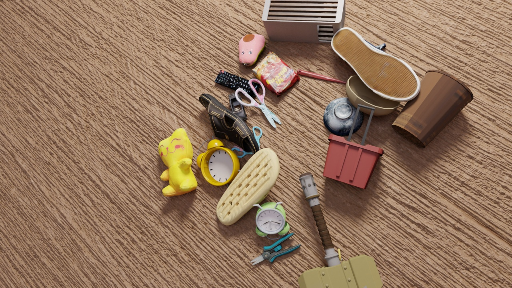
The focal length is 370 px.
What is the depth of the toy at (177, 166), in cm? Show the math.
Opposite edges: (175, 130), (183, 194)
Actual size across the line of sight ~ 19.3 cm
Size in the image = sqrt((183 - 175)**2 + (194 - 130)**2) = 64 px
Depth = focal length * actual size / size in the image = 370 * 19.3 / 64 = 111.6 cm
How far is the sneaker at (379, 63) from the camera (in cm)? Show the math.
Opposite edges: (331, 40), (418, 94)
Actual size across the line of sight ~ 28.3 cm
Size in the image = sqrt((418 - 331)**2 + (94 - 40)**2) = 102 px
Depth = focal length * actual size / size in the image = 370 * 28.3 / 102 = 102.7 cm
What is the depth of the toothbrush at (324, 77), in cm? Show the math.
Opposite edges: (296, 71), (345, 83)
Actual size across the line of sight ~ 15.0 cm
Size in the image = sqrt((345 - 296)**2 + (83 - 71)**2) = 50 px
Depth = focal length * actual size / size in the image = 370 * 15.0 / 50 = 111.0 cm
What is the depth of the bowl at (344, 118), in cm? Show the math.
Opposite edges: (328, 104), (356, 131)
Actual size across the line of sight ~ 11.0 cm
Size in the image = sqrt((356 - 328)**2 + (131 - 104)**2) = 39 px
Depth = focal length * actual size / size in the image = 370 * 11.0 / 39 = 104.4 cm
